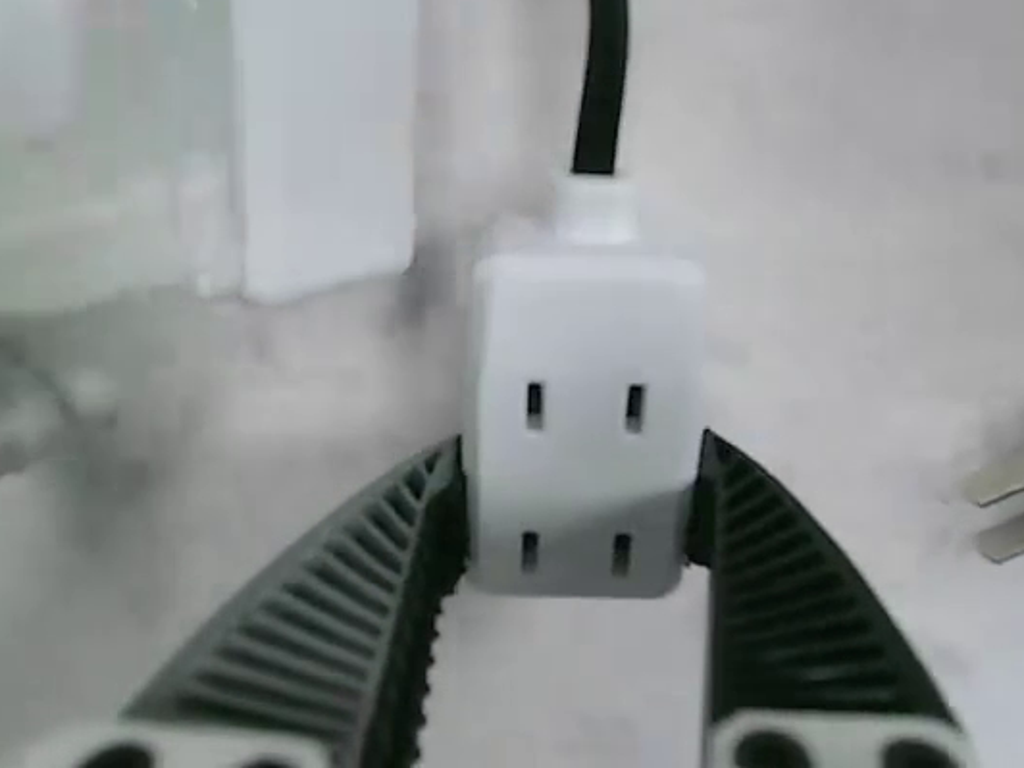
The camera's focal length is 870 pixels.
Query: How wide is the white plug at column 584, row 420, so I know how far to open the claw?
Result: about 1.1 inches
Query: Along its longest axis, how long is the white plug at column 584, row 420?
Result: about 2.0 inches
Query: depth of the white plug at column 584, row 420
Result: about 4.1 inches
